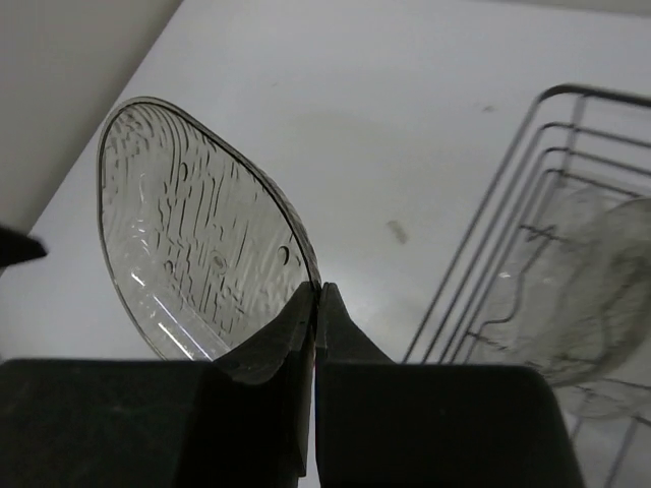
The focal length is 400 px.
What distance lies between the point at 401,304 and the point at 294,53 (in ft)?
1.261

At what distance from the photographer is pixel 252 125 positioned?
53.8 centimetres

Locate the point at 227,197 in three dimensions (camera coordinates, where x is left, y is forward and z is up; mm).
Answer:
(43, 160, 17)

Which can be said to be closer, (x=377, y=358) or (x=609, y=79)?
(x=377, y=358)

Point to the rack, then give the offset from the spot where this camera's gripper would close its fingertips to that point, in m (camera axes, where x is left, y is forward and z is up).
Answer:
(478, 255), offset (-0.143, 0.231, 0.005)

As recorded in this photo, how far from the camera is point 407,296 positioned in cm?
39.4

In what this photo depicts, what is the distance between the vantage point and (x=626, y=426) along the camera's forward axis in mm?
299

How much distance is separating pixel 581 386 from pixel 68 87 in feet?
2.528

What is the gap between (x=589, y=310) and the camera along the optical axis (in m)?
0.332

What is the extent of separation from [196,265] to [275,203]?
0.204 ft

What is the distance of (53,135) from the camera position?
0.623 m

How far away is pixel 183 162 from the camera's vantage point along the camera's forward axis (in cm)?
16.7

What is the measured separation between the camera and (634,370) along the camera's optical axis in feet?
1.007

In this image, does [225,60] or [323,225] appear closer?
[323,225]

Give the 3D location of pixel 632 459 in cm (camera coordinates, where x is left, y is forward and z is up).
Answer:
(-22.0, 29.2, -16.1)

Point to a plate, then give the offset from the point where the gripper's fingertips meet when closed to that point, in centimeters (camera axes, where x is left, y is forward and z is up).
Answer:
(194, 234), offset (5.6, 2.9, 2.2)

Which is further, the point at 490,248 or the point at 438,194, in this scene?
the point at 438,194

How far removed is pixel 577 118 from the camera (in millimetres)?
392

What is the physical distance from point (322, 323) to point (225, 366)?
0.033 meters
